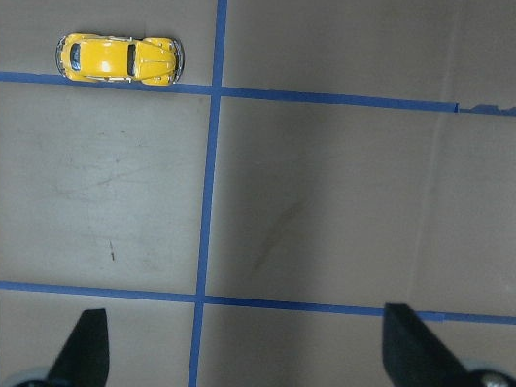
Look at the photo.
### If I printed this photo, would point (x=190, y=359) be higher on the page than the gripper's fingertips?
No.

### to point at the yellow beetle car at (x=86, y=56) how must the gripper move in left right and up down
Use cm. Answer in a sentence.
Go 13.0 centimeters to the left and 12.0 centimeters up.

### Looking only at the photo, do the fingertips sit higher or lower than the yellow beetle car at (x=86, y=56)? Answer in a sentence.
The fingertips are lower in the photo.

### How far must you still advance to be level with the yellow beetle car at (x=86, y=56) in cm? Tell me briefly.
28.5 centimeters more.

